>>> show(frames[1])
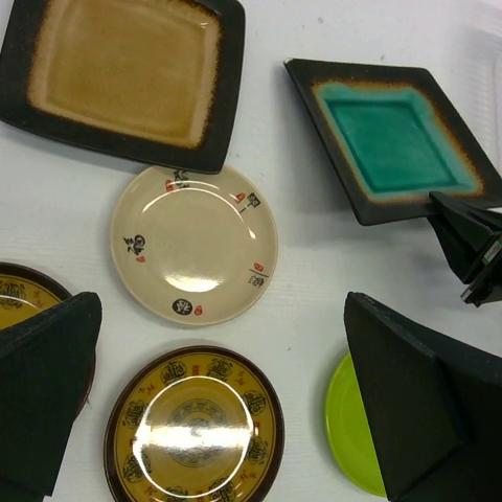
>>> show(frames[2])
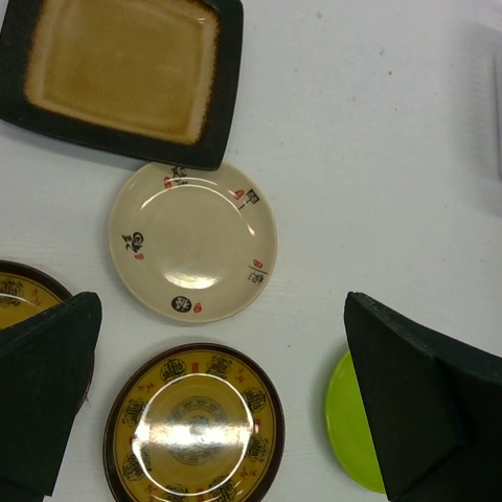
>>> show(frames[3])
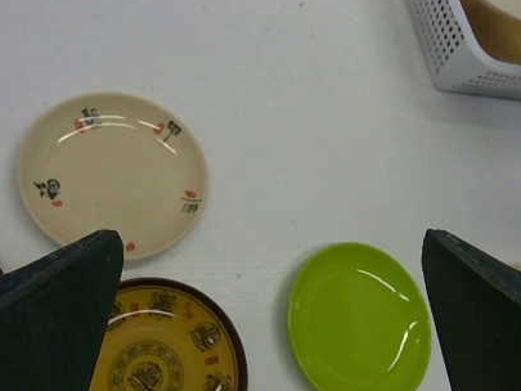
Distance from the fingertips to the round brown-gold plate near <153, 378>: 272 millimetres.
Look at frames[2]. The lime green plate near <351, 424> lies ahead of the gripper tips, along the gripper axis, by 38 millimetres.
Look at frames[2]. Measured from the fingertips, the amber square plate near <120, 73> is 300 millimetres away.
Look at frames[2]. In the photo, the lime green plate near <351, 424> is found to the right of the gripper.
